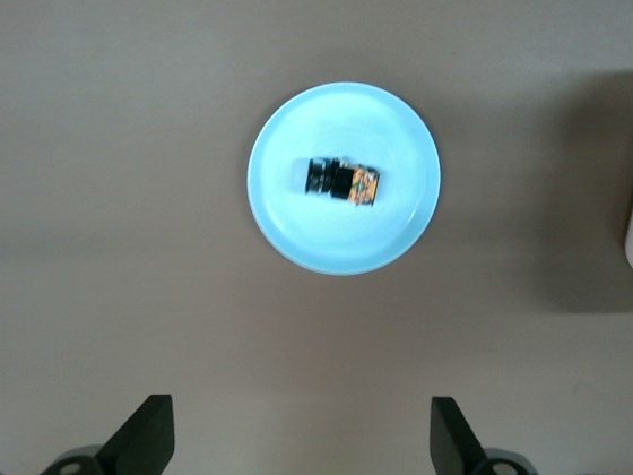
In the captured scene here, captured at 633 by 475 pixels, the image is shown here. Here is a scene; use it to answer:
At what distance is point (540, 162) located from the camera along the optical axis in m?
0.437

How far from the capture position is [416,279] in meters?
0.478

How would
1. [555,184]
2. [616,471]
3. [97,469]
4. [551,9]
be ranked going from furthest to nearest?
1. [616,471]
2. [555,184]
3. [551,9]
4. [97,469]

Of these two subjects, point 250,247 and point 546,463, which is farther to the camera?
point 546,463

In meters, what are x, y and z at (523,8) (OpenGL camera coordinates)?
(0.187, 0.206, -0.394)

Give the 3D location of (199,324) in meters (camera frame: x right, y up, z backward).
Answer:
(-0.131, -0.098, -0.494)

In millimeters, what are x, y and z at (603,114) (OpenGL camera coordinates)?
(281, 120, -422)

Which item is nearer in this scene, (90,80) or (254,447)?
(90,80)

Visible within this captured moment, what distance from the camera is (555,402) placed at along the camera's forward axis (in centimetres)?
52.9

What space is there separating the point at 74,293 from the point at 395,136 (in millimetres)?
380

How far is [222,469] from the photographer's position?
0.561 m

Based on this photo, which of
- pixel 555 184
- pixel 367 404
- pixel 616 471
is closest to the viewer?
pixel 555 184

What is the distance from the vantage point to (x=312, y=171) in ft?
1.343

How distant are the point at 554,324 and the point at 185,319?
42.3 centimetres

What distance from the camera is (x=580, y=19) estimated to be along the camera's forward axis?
0.396 m

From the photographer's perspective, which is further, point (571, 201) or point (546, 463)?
point (546, 463)

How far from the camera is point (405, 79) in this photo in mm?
414

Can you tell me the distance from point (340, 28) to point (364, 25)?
0.071 ft

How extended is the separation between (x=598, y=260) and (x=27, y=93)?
60.3 cm

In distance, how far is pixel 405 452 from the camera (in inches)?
21.80

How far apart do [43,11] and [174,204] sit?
197mm

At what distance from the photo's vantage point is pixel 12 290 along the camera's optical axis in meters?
0.481

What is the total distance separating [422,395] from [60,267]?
0.438 metres
